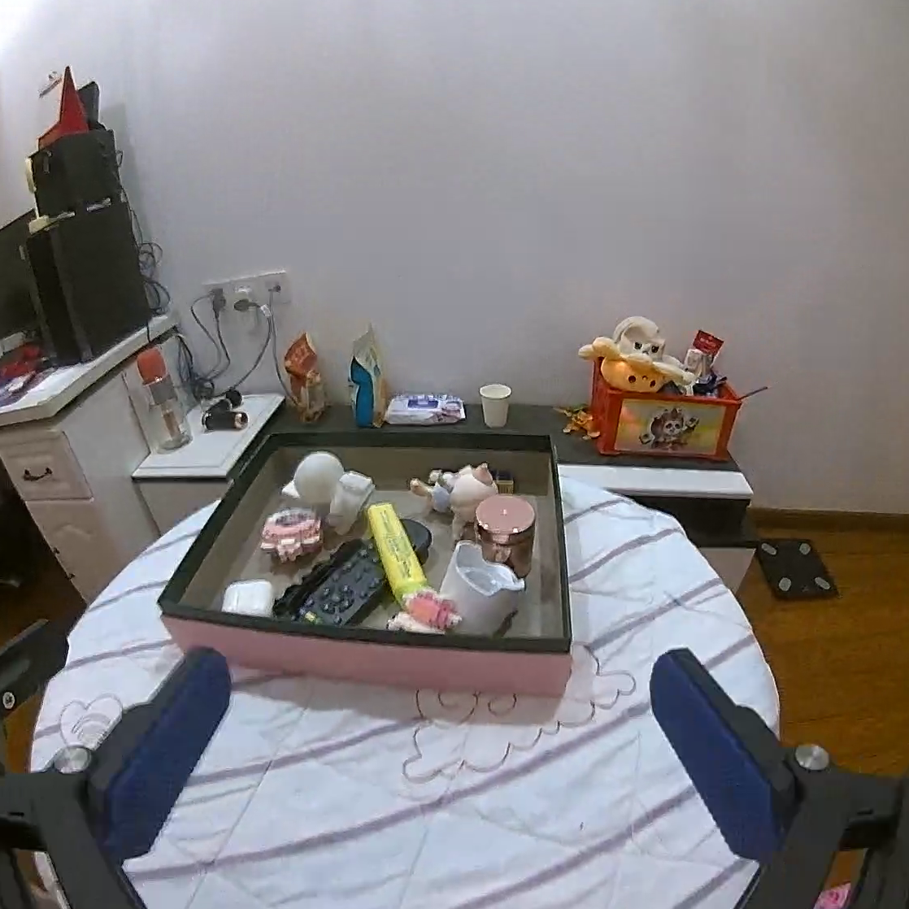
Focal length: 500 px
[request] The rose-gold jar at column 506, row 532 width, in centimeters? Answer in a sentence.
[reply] From the image, the width of the rose-gold jar at column 506, row 532 is estimated at 4.2 cm.
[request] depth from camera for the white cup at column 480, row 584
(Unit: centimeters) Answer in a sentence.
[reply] The white cup at column 480, row 584 appears at a camera distance of 33.2 cm.
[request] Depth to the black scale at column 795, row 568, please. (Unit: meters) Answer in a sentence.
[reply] The black scale at column 795, row 568 appears at a camera distance of 1.272 m.
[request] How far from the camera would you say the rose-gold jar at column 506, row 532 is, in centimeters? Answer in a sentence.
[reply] Relative to the camera, the rose-gold jar at column 506, row 532 sits at a depth of 35.7 cm.
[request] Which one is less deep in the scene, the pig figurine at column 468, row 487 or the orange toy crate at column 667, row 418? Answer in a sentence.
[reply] Looking at the pig figurine at column 468, row 487 and the orange toy crate at column 667, row 418, the camera sits closer to the pig figurine.
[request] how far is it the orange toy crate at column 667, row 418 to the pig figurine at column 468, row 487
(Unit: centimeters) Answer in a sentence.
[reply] The Euclidean distance from the orange toy crate at column 667, row 418 to the pig figurine at column 468, row 487 measures 80.6 cm.
